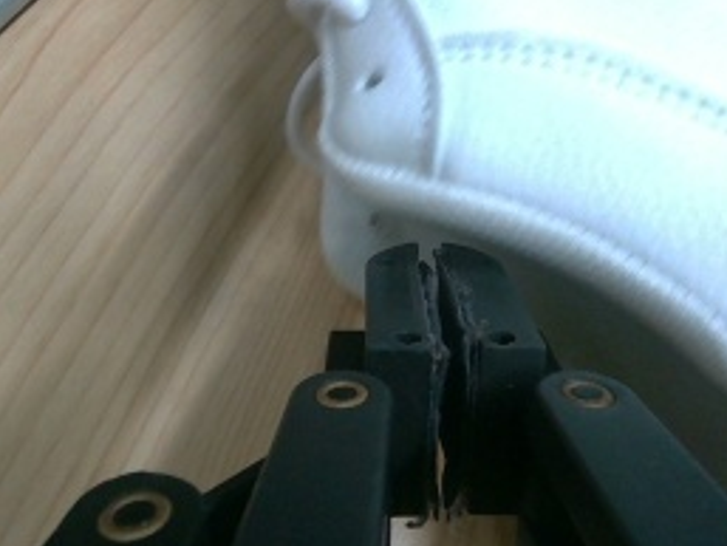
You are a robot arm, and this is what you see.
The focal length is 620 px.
Seen from the camera, of the spot at pixel column 289, row 128 and the spot at pixel column 159, row 394 the further one is the spot at pixel column 289, row 128.
Relative to the camera, the spot at pixel column 550, row 43 sits at a depth of 9.0 cm.
Comparing the spot at pixel column 652, row 258 with the spot at pixel column 185, row 335, the nearer to the camera is the spot at pixel column 652, row 258.
